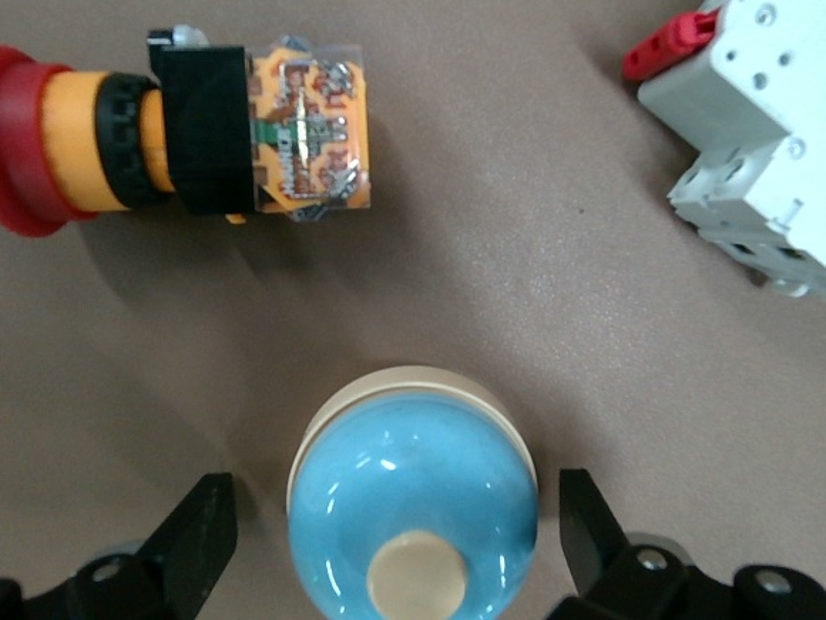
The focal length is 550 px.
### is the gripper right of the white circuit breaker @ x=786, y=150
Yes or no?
No.

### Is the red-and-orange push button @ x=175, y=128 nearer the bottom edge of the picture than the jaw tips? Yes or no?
No.

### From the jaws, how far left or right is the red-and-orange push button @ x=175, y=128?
Measured left/right from the fingertips, the red-and-orange push button @ x=175, y=128 sits 0.040 meters to the left.

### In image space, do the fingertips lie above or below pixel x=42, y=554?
The fingertips appear above pixel x=42, y=554 in the image.

